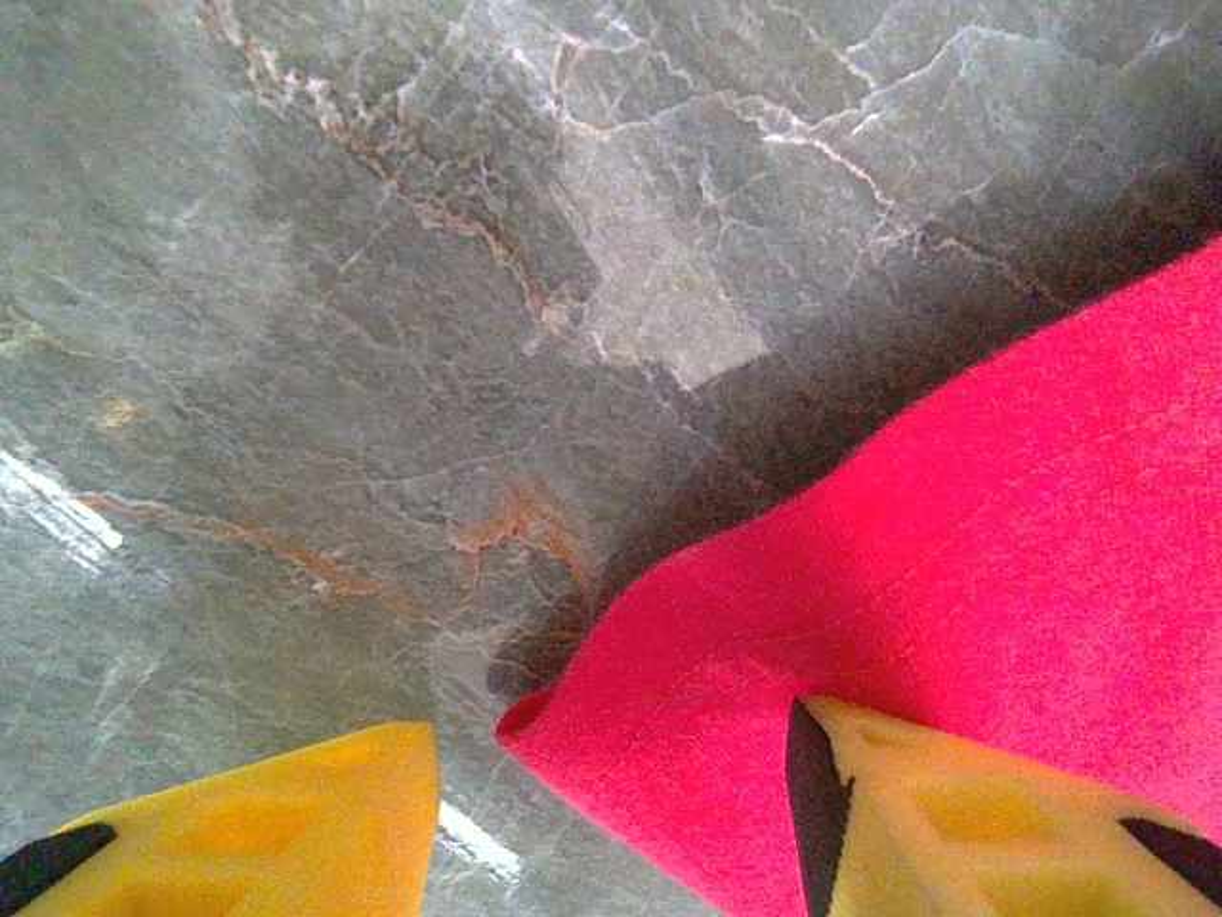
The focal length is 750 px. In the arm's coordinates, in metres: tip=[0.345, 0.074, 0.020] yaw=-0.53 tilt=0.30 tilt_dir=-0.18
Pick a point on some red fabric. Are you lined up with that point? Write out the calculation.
Red fabric: at (1003, 574)
Where the gripper would land: (611, 738)
Gap right in the image ≈ 0.048 m
Gap up in the image ≈ 0.019 m
Image right, in the arm's axes = (cos(yaw), sin(yaw)) = (cos(-0.53), sin(-0.53)) = (0.863, -0.506)
Image up, in the arm's axes = (-sin(yaw), cos(yaw)) = (0.506, 0.863)
Move = gap right × image right + gap up × image up = 0.048 × (0.863, -0.506) + 0.019 × (0.506, 0.863) = (0.051, -0.008) m
Target = tip + move = (0.345, 0.074) + (0.051, -0.008) = (0.396, 0.066) m
Length of the move = √(0.051² + (-0.008)²) = 0.052 m
Lined up (within 0.02 m)? 0.052 ≥ 0.02, so no
